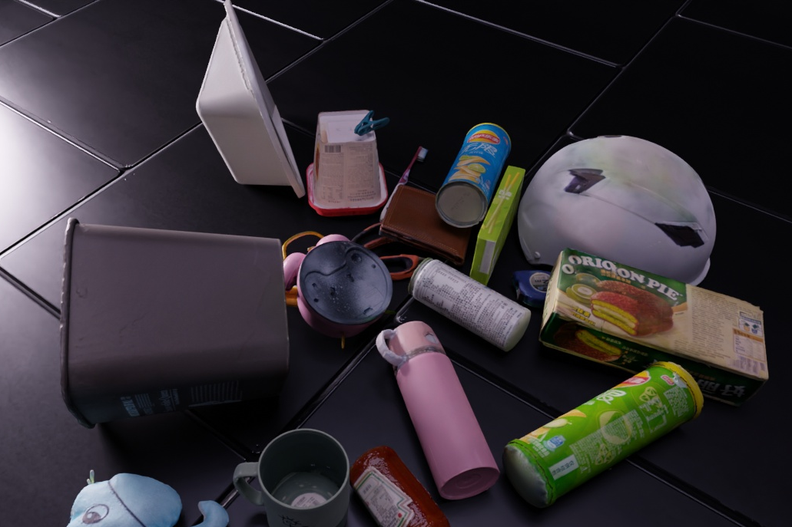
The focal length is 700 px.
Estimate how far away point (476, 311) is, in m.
0.84
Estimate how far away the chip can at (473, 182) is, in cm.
100.0
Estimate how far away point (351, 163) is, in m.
0.96
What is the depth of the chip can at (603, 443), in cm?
74.0
